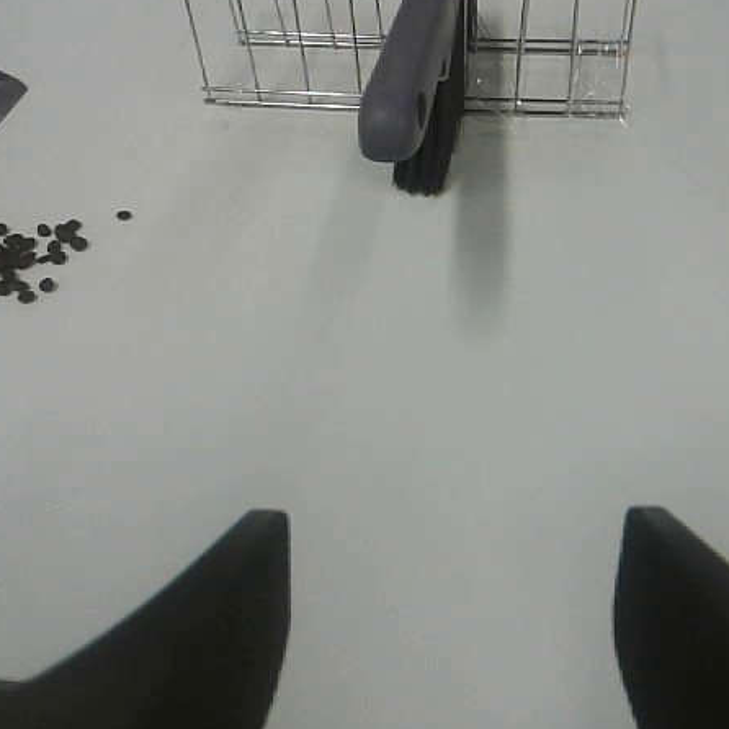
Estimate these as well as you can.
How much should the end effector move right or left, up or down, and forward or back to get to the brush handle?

left by 1.1 centimetres, up by 6.2 centimetres, forward by 28.4 centimetres

